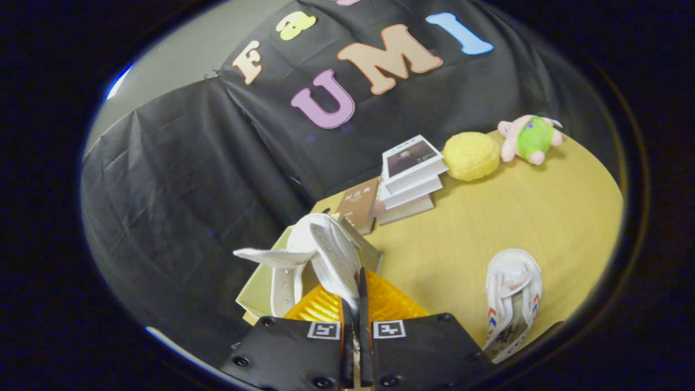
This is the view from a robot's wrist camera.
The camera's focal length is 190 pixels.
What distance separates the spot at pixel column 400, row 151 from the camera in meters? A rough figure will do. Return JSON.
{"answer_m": 0.61}
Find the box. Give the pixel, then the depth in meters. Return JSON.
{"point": [261, 289], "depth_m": 0.33}
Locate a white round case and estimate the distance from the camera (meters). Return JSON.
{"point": null, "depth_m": null}
